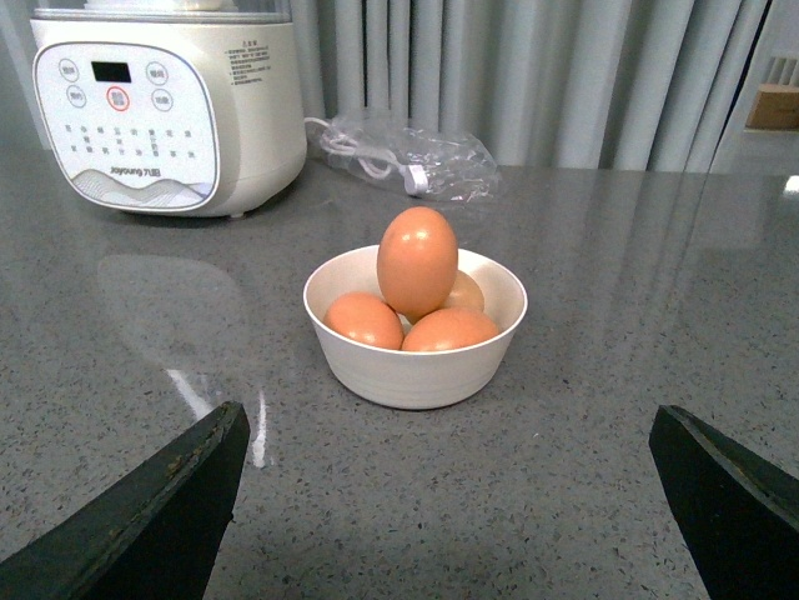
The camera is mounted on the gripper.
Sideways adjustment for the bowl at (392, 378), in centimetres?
The lateral move that lines the hand up with the bowl at (392, 378) is 1.2 centimetres to the left.

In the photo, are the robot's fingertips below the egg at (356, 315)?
Yes.

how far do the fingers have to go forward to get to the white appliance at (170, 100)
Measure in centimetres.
Moving straight along its axis, the tool tip reaches the level of the white appliance at (170, 100) after 34.3 centimetres.

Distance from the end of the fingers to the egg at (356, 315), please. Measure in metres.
The distance separating the egg at (356, 315) from the fingertips is 0.163 metres.

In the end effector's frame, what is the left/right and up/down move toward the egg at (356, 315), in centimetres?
Aligning the claw with the egg at (356, 315) in the end effector's frame takes 3.1 centimetres to the left and 6.4 centimetres down.

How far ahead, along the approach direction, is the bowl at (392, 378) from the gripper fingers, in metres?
Only counting the approach direction, the bowl at (392, 378) is forward of the fingertip plane by 0.112 metres.

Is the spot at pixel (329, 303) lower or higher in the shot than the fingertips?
In the shot, the spot at pixel (329, 303) appears higher than the fingertips.

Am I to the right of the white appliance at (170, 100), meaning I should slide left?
Yes

